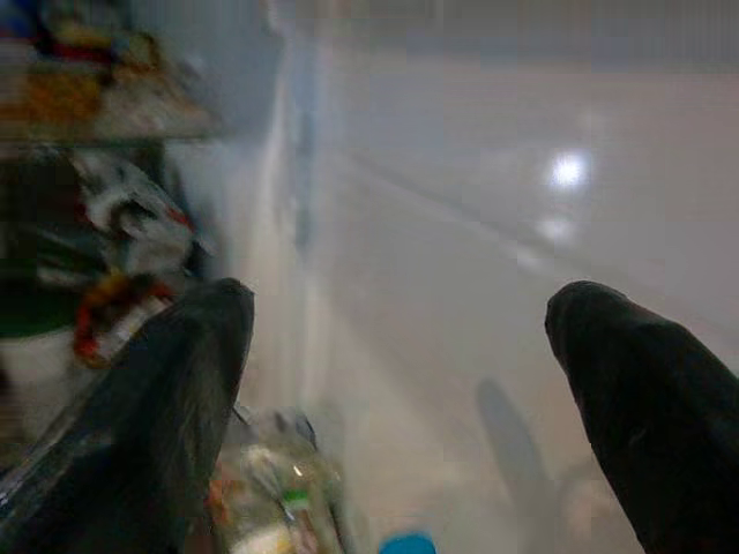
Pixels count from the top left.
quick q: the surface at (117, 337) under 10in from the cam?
No
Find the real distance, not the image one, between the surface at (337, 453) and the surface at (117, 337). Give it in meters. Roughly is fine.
About 0.28m
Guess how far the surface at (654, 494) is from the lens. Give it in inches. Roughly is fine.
About 3in
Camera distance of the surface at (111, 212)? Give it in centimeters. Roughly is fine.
About 54cm
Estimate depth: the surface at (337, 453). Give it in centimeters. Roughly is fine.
About 47cm
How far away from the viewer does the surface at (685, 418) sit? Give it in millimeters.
About 62mm
